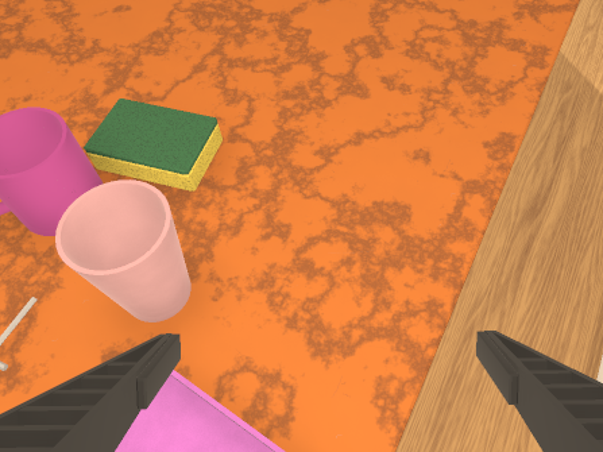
Which is farther from the spot the photo was taken from, the spot at pixel (545,252) or the cup seen at (119,239)?
spot at pixel (545,252)
Is the hex key seen at (4,336) nearer than 60 cm to the camera or not?
yes
So which is further, the mug seen at (18,153) or the spot at pixel (150,281)?
mug seen at (18,153)
Pick the farther one: the sponge seen at (155,143) or the spot at pixel (602,293).
spot at pixel (602,293)
Estimate depth: the spot at pixel (23,177). Report lengths in cm. Just the number.
40
please estimate depth for the spot at pixel (374,259)
Report lengths in cm. Just the number.
43
From where this photo was taken, how far away is the spot at pixel (225,167)? Report lengths in cm. Just the number.
49
